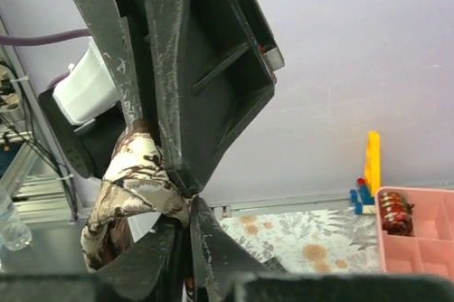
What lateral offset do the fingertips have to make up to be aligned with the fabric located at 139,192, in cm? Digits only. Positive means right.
-1.5

